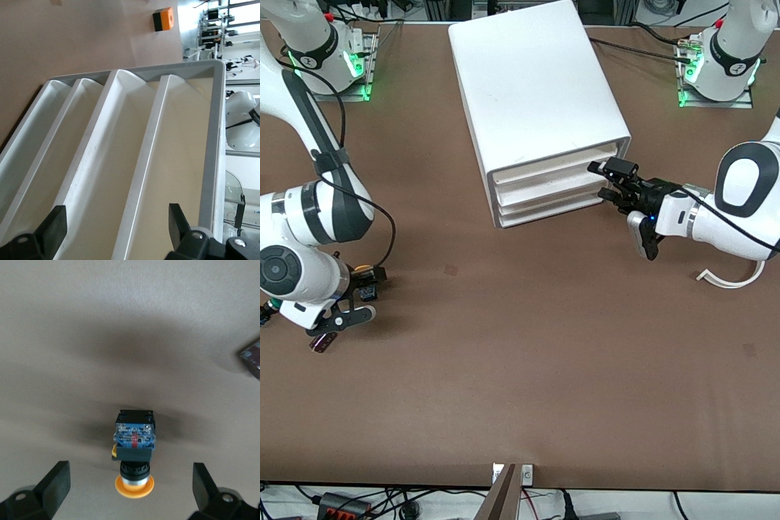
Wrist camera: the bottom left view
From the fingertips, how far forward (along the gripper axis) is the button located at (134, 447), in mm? 23 mm
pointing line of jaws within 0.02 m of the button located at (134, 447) yes
